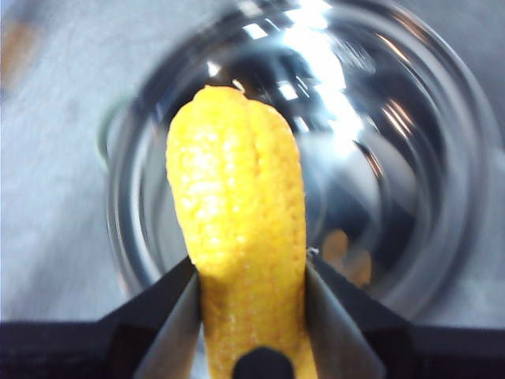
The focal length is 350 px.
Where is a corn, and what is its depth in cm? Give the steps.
Pixel: (233, 170)
Edge pixels: (184, 237), (305, 228)
Size in the image = √((305 − 184)² + (237 − 228)²) = 121 px
Physical size ≈ 3.7 cm
Depth = focal length × physical size ÷ size in the image = 350 × 3.7 ÷ 121 = 10.7 cm
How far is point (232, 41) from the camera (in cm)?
27.8
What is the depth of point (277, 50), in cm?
27.9
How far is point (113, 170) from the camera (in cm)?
25.8
